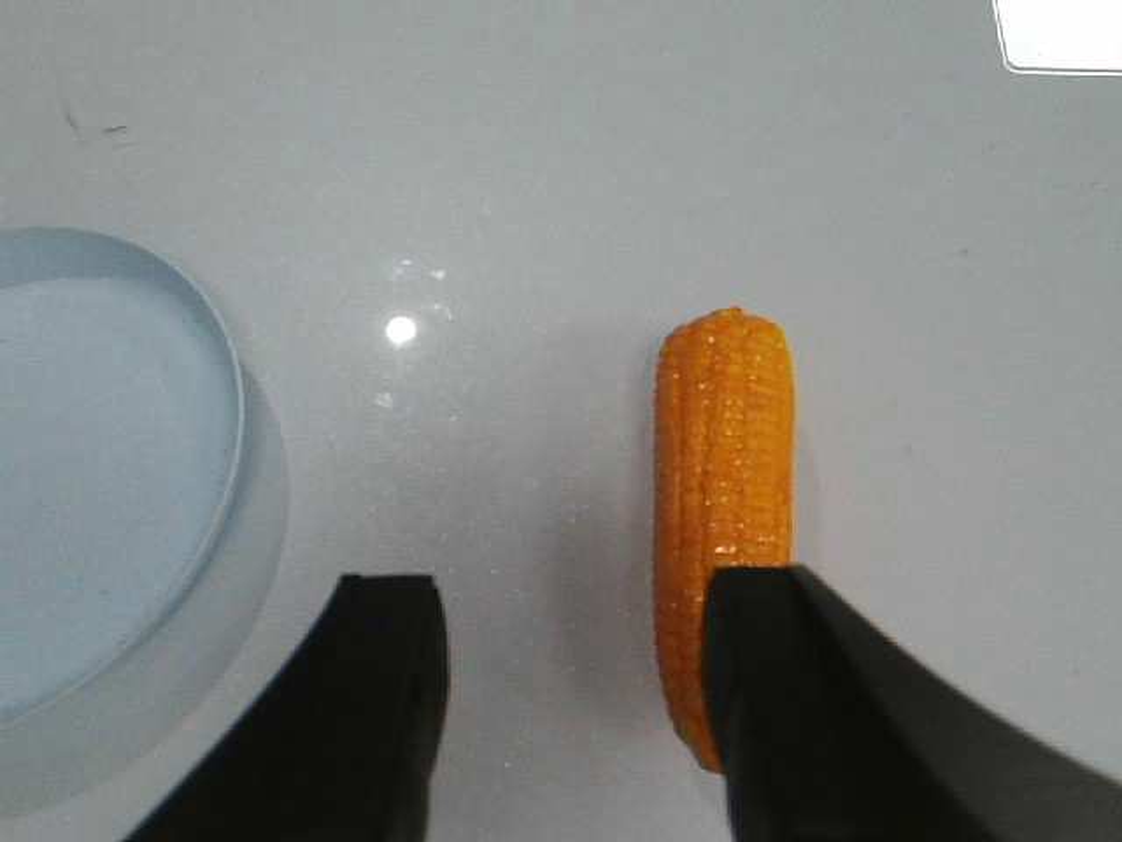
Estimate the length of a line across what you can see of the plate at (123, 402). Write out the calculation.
Actual span ~ 15.0 cm
Edges: (121, 241), (121, 653)
Span in pixels = 653 - 241 = 412 px
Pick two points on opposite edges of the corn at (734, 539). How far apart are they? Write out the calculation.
Actual span ~ 3.9 cm
Edges: (654, 538), (791, 540)
Span in pixels = sqrt((791 - 654)**2 + (540 - 538)**2) = 137 px
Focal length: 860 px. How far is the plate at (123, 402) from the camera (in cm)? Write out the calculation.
Distance = focal length * actual span / span in pixels = 860 * 15.0 / 412 = 31.3 cm
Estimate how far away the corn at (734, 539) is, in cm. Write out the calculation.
Distance = focal length * actual span / span in pixels = 860 * 3.9 / 137 = 24.5 cm
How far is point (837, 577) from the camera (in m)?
0.28
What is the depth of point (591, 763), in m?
0.26
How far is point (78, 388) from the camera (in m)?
0.32
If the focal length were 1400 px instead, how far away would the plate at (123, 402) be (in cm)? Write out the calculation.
Distance = focal length * actual span / span in pixels = 1400 * 15.0 / 412 = 51.0 cm
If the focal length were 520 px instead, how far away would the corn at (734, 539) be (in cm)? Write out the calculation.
Distance = focal length * actual span / span in pixels = 520 * 3.9 / 137 = 14.8 cm
